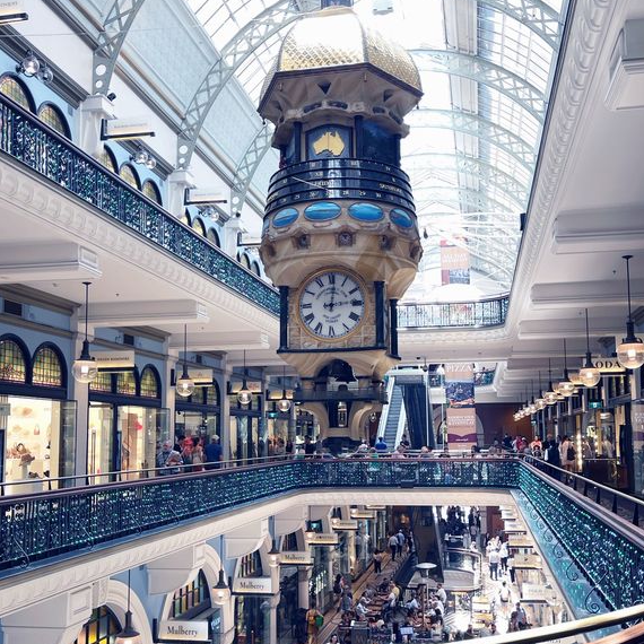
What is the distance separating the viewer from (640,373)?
57.9 feet

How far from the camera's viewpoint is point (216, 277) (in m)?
15.1

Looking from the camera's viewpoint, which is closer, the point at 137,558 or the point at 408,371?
the point at 137,558

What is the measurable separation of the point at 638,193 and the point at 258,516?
35.0ft

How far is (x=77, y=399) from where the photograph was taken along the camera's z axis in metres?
15.2

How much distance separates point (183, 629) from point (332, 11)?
11.1 metres

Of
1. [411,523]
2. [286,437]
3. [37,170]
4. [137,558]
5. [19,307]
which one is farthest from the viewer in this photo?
[411,523]

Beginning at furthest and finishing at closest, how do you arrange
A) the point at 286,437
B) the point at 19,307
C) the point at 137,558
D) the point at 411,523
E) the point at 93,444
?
the point at 411,523 > the point at 286,437 > the point at 93,444 > the point at 19,307 > the point at 137,558

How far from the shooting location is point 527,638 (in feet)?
8.08

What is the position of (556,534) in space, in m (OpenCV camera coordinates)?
(3.13, 2.84, 10.80)

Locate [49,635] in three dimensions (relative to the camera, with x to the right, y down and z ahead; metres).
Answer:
(-3.33, 3.83, 9.88)

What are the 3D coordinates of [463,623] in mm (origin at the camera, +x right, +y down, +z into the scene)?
(4381, 9303, 24983)

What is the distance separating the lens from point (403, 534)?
40.9 m

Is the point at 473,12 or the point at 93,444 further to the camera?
the point at 473,12

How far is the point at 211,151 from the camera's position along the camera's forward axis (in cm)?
2229

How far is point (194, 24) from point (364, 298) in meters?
10.00

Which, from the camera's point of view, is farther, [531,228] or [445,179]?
[445,179]

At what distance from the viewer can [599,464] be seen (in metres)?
18.1

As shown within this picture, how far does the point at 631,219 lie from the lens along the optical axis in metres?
10.2

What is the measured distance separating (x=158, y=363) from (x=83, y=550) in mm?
10265

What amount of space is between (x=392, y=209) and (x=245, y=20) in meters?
11.8

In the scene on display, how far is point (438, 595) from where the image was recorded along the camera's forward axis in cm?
2742

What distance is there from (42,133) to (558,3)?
1545cm
